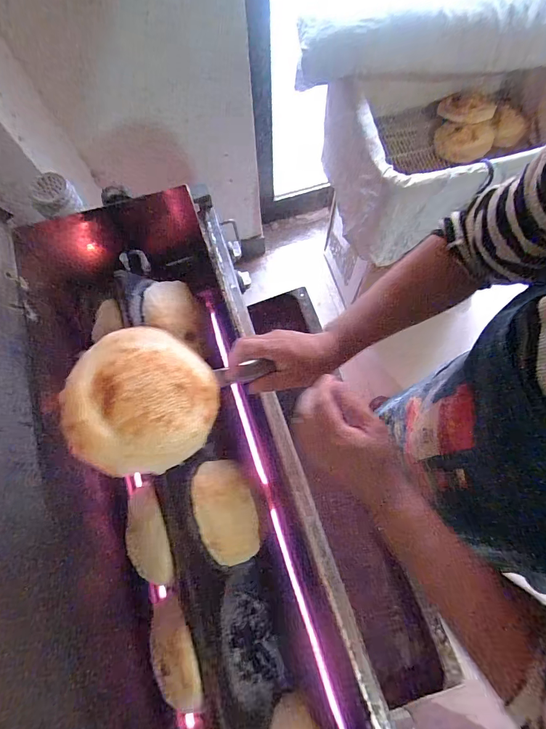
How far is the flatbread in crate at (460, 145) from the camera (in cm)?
96.7
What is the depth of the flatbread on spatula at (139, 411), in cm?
34.0
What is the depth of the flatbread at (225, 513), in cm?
50.0
